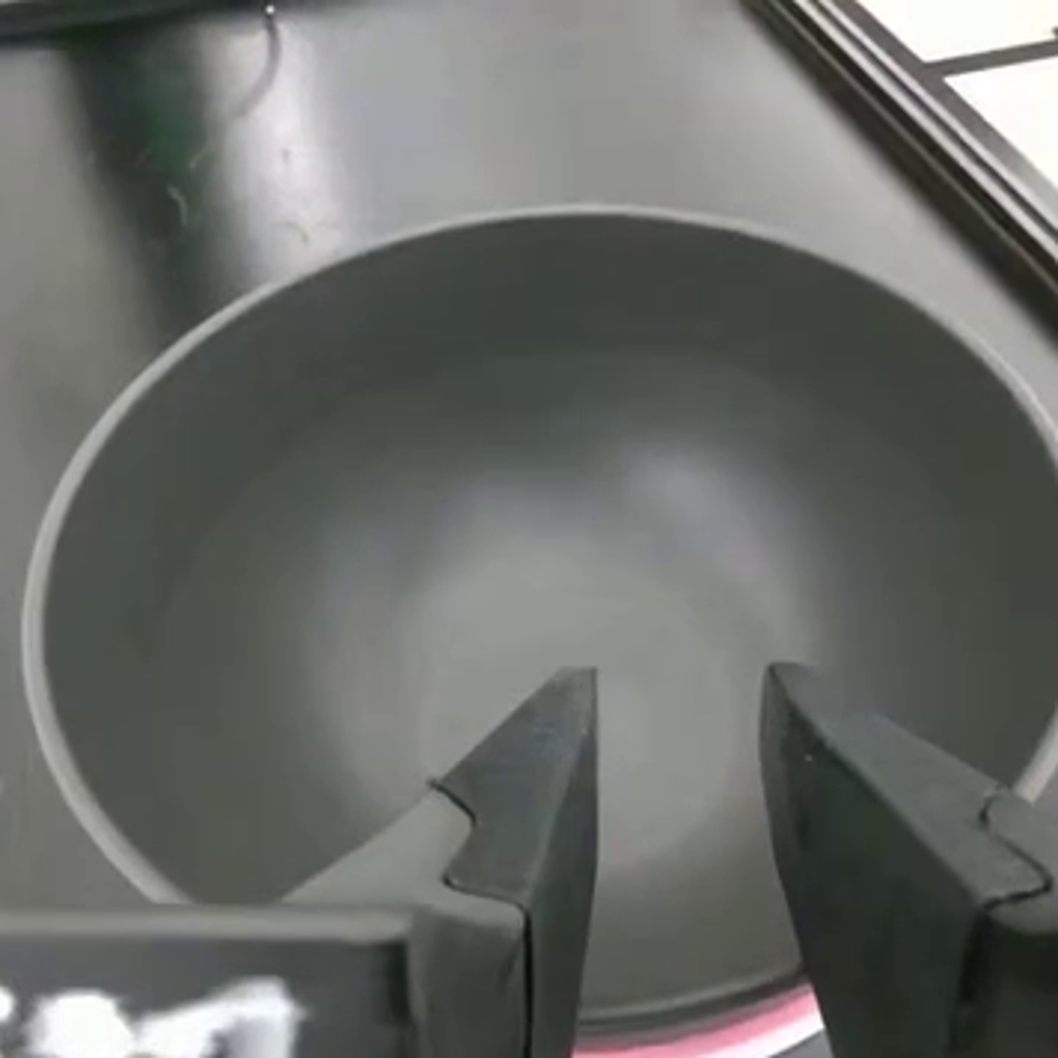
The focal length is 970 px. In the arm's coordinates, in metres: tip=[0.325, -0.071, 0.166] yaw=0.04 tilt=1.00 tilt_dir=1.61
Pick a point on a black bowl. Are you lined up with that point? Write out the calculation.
Black bowl: pixel (575, 435)
Where the gripper would land, going straight down: (619, 1015)
Offset right in the picture: about -0.012 m
Offset up in the picture: about 0.082 m
Picture right, in the arm's axes = (cos(yaw), sin(yaw)) = (cos(0.04), sin(0.04)) = (0.999, 0.040)
Picture up, in the arm's axes = (-sin(yaw), cos(yaw)) = (-0.040, 0.999)
Move = offset right * picture right + offset up * picture up = -0.012 * (0.999, 0.040) + 0.082 * (-0.040, 0.999) = (-0.015, 0.081) m
Target = tip + move = (0.325, -0.071) + (-0.015, 0.081) = (0.310, 0.010) m
Distance to move = sqrt((-0.015)^2 + 0.081^2) = 0.082 m
Lined up (within 0.02 m)? 0.082 >= 0.02, so no
